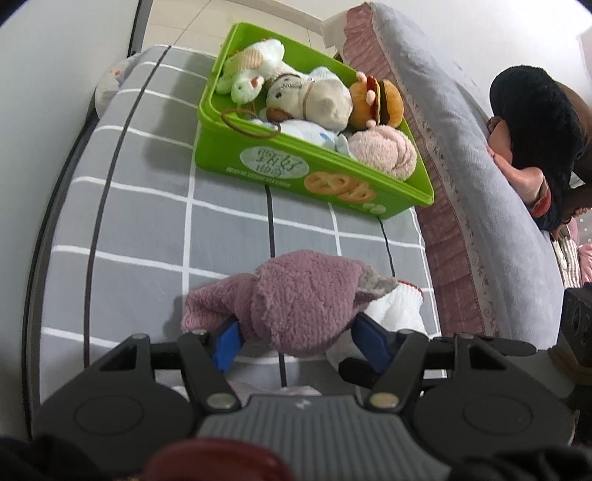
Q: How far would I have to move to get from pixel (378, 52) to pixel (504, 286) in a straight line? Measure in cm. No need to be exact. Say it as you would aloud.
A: Seventy-three centimetres
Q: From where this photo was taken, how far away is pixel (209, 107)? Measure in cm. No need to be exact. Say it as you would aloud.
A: Sixteen centimetres
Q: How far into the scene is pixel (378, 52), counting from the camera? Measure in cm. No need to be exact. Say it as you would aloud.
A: Sixty-four centimetres
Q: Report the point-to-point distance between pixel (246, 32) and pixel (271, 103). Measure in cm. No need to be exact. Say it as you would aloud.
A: Twelve centimetres
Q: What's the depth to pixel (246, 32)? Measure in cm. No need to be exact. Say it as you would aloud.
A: Twenty-five centimetres
